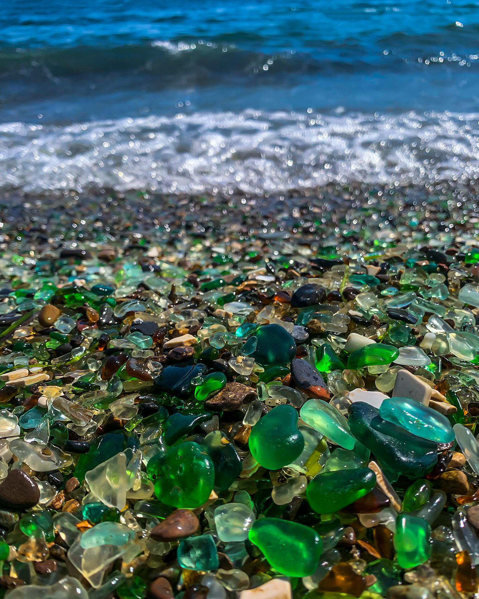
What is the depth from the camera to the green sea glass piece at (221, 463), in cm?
17.6
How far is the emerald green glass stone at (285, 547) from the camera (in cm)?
14.6
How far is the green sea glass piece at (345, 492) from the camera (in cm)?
15.7
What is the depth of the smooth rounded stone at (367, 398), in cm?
20.3
